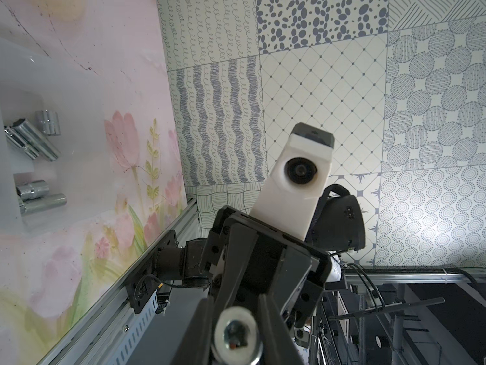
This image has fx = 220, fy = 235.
gripper-frame in-plane fingertip move to the thin socket located at 32,134: left: 8.5 inches, up: 1.1 inches
approach-axis distance from the fingertips to the thin socket located at 32,134: 6.7 inches
